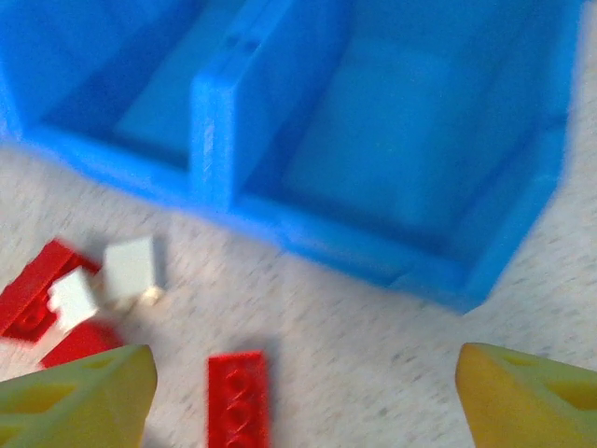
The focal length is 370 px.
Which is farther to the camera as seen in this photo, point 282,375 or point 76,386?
point 282,375

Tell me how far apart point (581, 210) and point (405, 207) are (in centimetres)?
12.2

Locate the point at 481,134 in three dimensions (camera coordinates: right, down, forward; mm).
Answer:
(133, -68, 266)

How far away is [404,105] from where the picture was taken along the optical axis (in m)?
0.295

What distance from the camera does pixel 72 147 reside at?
0.229 meters

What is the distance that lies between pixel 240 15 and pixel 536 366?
0.637ft

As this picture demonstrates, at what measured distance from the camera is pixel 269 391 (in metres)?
0.215

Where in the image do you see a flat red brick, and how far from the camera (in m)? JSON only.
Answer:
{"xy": [238, 397], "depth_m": 0.195}

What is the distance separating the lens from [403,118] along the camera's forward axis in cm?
29.0

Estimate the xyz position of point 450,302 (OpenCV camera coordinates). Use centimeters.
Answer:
(8.0, 4.0, 19.3)

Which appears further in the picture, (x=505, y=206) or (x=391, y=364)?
(x=391, y=364)

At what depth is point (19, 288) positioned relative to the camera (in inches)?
8.53

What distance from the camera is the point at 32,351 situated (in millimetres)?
232

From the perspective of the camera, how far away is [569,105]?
15.2cm

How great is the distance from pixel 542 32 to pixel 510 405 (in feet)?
0.747

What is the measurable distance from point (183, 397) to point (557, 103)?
244 millimetres

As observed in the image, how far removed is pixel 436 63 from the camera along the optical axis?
307mm
